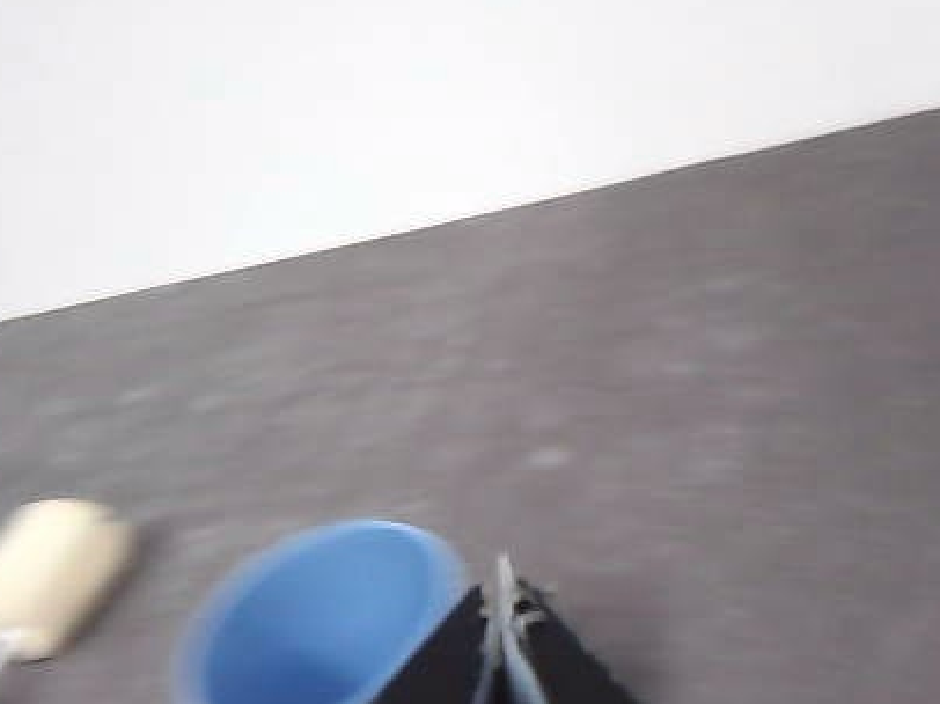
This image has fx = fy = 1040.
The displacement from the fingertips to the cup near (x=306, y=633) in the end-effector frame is 0.06 m to the left, 0.12 m down and 0.17 m forward.
